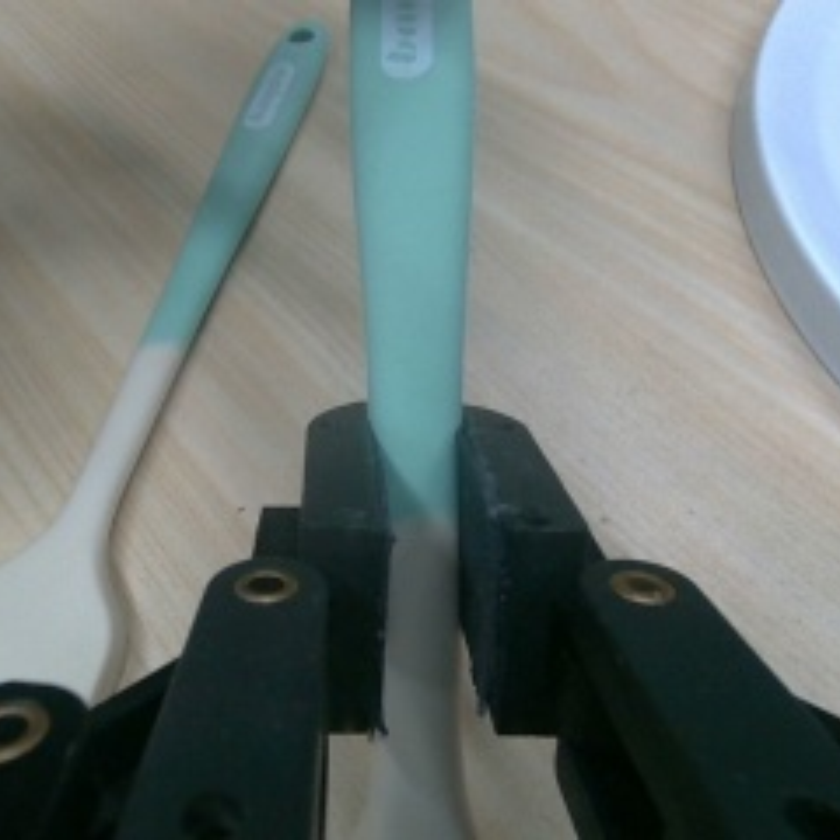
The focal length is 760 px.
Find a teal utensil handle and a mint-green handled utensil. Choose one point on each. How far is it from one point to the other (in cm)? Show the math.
Teal utensil handle: at (288, 78), depth ≈ 18.5 cm
Mint-green handled utensil: at (29, 628), depth ≈ 12.3 cm
Offset across the image ≈ 12.3 cm
Depth offset = 18.5 - 12.3 = 6.2 cm
Straight-line distance = √(offset across the image² + depth offset²) = √(12.3² + 6.2²) = 13.8 cm
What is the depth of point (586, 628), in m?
0.066
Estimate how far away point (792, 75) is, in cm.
16.0
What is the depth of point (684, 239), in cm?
15.6
